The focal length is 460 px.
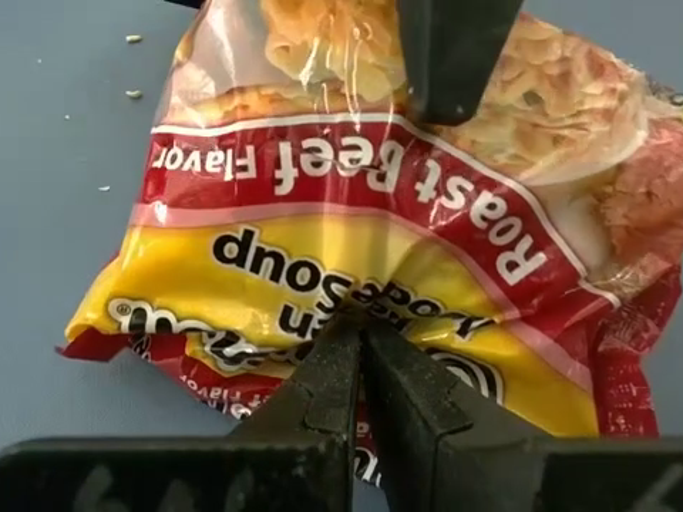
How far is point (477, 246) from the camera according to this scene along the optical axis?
0.312ft

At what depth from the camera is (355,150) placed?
94 mm

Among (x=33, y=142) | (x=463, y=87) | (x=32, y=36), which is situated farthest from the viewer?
(x=32, y=36)

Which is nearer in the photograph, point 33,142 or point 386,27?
point 386,27

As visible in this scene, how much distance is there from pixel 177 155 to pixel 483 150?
0.064 meters

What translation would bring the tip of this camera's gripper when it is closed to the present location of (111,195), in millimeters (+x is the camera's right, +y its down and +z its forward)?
(-71, -37, 19)

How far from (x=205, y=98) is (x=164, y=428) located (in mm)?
74

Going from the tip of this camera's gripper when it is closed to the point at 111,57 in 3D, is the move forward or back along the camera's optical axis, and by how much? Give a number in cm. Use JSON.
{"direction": "forward", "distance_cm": 4.4}

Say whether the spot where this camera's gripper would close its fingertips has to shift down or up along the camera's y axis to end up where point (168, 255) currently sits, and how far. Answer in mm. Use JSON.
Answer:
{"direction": "up", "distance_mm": 20}

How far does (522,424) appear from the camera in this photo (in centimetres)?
6.2

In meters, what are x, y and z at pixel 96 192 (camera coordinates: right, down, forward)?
(-0.071, -0.018, 0.130)

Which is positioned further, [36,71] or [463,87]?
[36,71]

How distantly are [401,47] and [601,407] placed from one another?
0.087 meters

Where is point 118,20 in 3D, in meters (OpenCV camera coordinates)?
(-0.081, -0.085, 0.162)

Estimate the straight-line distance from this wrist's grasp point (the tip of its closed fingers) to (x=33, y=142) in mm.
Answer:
119

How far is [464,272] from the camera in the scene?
0.314 ft

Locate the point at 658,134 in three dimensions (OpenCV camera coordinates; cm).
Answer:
(6.7, -2.6, 10.0)

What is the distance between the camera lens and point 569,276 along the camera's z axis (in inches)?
3.81

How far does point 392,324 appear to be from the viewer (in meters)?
0.099

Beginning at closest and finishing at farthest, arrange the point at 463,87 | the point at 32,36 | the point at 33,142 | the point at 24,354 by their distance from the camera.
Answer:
the point at 463,87
the point at 24,354
the point at 33,142
the point at 32,36

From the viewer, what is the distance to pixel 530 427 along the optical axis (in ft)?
0.202

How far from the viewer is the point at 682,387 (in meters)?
0.119

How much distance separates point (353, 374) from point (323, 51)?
66 mm

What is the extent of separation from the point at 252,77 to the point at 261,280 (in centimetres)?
4.4

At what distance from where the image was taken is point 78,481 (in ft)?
0.114
